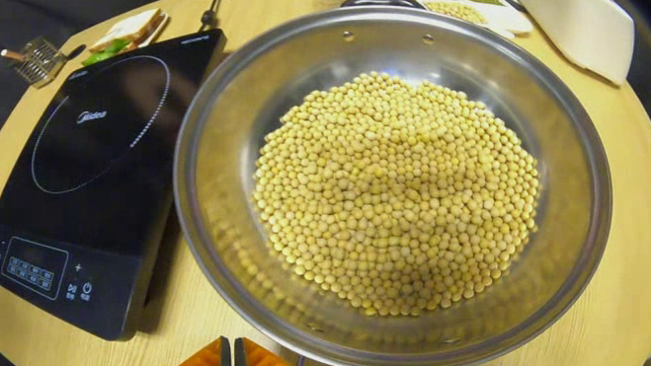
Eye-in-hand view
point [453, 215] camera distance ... 18 centimeters
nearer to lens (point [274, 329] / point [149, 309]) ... point [274, 329]
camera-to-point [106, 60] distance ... 28 centimeters
